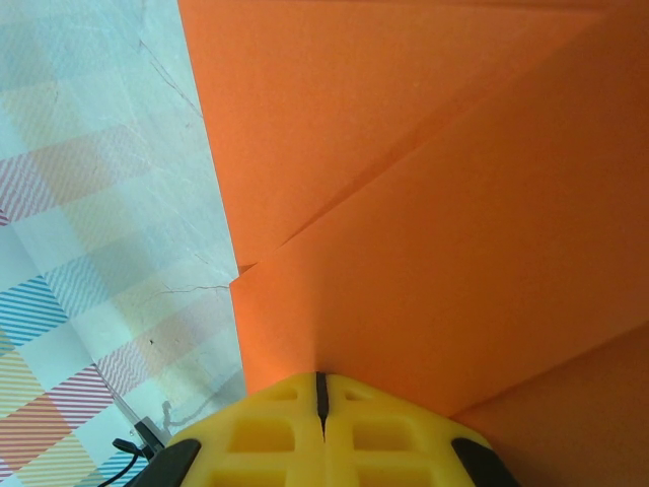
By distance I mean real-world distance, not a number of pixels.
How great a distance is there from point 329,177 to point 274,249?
25mm

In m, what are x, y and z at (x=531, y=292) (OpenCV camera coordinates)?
(0.025, 0.006, 0.047)

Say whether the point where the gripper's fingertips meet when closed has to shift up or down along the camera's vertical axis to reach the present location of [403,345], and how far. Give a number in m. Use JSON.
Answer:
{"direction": "up", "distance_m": 0.018}

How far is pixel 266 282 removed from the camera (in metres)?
0.088

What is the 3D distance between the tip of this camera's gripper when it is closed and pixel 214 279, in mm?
46

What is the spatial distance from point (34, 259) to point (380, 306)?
60.4 centimetres

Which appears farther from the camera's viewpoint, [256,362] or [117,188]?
[117,188]

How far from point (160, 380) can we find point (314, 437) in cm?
23.2

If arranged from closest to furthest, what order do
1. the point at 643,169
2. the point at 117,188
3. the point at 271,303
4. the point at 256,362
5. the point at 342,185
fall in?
the point at 643,169
the point at 342,185
the point at 271,303
the point at 256,362
the point at 117,188

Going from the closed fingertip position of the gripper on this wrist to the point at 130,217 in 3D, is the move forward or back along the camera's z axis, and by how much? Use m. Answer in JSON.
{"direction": "forward", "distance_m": 0.052}

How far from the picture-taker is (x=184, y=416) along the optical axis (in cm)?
26.5

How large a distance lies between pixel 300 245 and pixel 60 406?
759mm

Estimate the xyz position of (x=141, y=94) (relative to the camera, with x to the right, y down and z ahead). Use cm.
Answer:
(-4.2, -3.6, 9.4)

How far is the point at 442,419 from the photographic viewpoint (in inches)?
2.68

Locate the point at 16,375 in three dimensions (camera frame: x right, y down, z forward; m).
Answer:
(-0.464, 0.201, 0.605)

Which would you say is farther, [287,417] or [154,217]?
[154,217]

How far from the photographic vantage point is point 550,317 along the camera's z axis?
0.047 metres

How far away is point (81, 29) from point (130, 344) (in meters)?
0.233

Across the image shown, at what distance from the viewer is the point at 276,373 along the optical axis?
0.106m

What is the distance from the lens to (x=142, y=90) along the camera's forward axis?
93 millimetres

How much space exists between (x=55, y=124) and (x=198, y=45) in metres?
0.124

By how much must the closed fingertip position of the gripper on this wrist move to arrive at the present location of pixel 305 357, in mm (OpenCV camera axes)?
(-5, -9, -2)

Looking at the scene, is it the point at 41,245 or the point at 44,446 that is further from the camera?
the point at 44,446

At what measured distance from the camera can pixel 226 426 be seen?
2.63 inches

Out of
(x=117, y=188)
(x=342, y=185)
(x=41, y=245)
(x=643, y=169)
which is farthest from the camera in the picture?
(x=41, y=245)

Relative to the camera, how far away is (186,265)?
0.126 meters

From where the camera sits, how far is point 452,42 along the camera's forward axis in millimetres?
40
